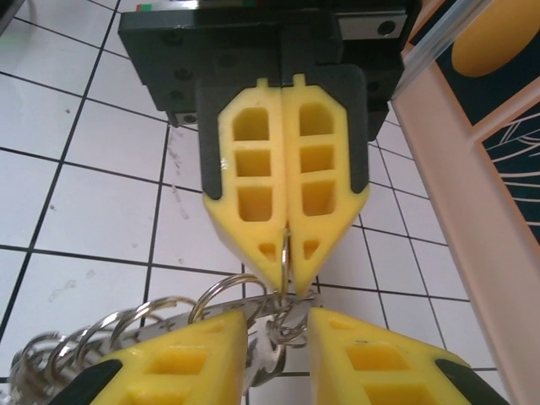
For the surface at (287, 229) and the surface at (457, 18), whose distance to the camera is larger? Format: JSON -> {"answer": "surface at (457, 18)"}
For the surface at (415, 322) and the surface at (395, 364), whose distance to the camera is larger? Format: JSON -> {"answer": "surface at (415, 322)"}
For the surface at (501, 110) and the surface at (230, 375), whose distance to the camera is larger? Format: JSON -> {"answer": "surface at (501, 110)"}
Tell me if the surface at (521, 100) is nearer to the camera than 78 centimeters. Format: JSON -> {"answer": true}
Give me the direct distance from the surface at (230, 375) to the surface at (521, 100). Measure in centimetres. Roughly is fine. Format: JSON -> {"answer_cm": 71}
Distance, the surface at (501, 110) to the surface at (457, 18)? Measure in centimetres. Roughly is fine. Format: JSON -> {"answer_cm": 24}
